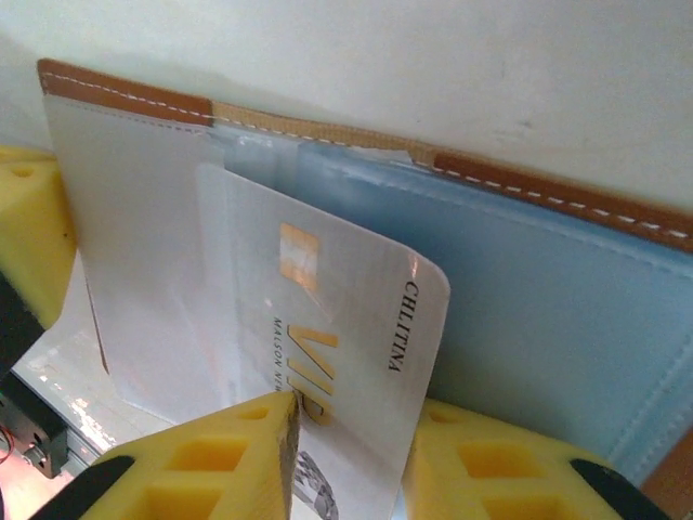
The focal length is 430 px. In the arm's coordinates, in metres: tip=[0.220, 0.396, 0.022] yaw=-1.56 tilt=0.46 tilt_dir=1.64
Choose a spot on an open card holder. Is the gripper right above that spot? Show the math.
Open card holder: pixel (563, 326)
Going straight down, the gripper lands at: (350, 412)
Offset right in the picture ~ 0.036 m
Offset up in the picture ~ 0.033 m
Picture right, in the arm's axes = (cos(yaw), sin(yaw)) = (cos(-1.56), sin(-1.56)) = (0.011, -1.000)
Picture up, in the arm's axes = (-sin(yaw), cos(yaw)) = (1.000, 0.011)
Move = offset right * picture right + offset up * picture up = 0.036 * (0.011, -1.000) + 0.033 * (1.000, 0.011) = (0.033, -0.036) m
Target = tip + move = (0.220, 0.396) + (0.033, -0.036) = (0.253, 0.360) m
Length of the move = sqrt(0.033**2 + (-0.036)**2) = 0.049 m
Lined up (within 0.02 m)? 0.049 >= 0.02, so no
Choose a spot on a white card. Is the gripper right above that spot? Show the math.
White card: pixel (337, 314)
Going straight down, the gripper lands at: (350, 412)
Offset right in the picture ~ -0.001 m
Offset up in the picture ~ 0.029 m
Picture right, in the arm's axes = (cos(yaw), sin(yaw)) = (cos(-1.56), sin(-1.56)) = (0.011, -1.000)
Picture up, in the arm's axes = (-sin(yaw), cos(yaw)) = (1.000, 0.011)
Move = offset right * picture right + offset up * picture up = -0.001 * (0.011, -1.000) + 0.029 * (1.000, 0.011) = (0.029, 0.001) m
Target = tip + move = (0.220, 0.396) + (0.029, 0.001) = (0.249, 0.397) m
Length of the move = sqrt(0.029**2 + 0.001**2) = 0.029 m
Lined up (within 0.02 m)? 0.029 >= 0.02, so no
